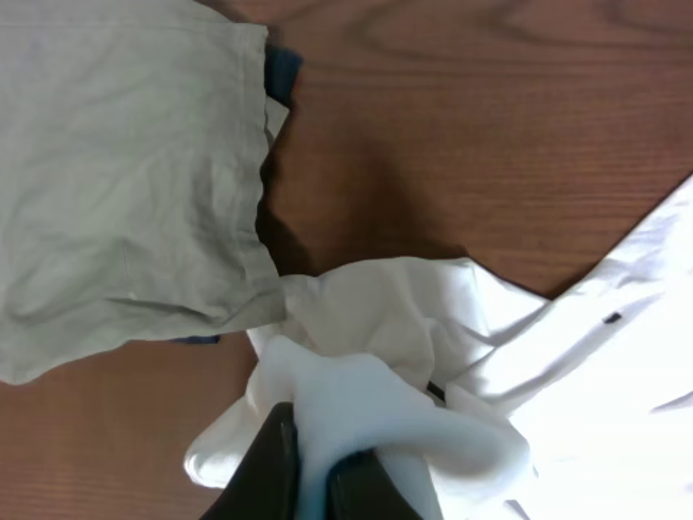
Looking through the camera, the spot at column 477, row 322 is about 34.7 cm away.
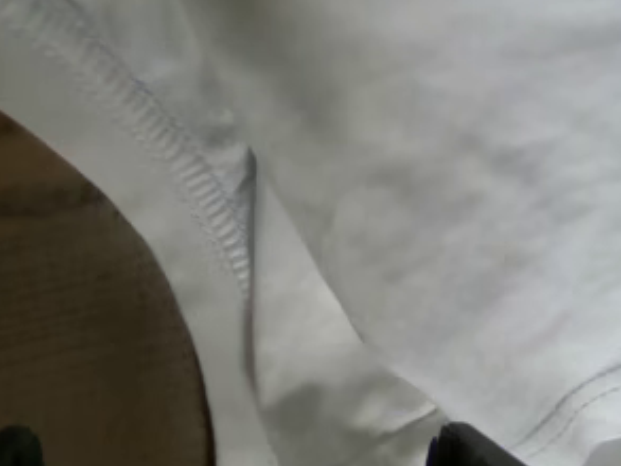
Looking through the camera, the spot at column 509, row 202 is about 14.8 cm away.
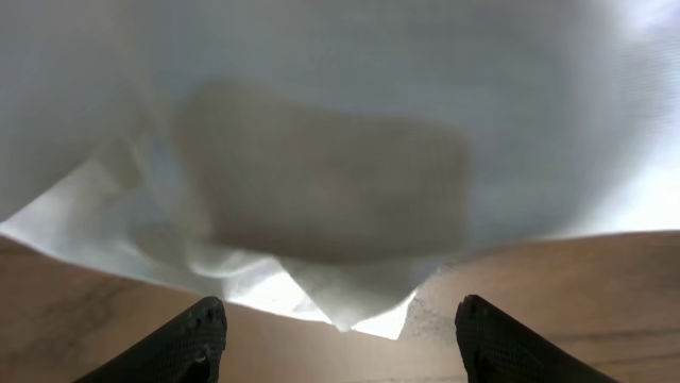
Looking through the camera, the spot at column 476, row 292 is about 11.5 cm away.
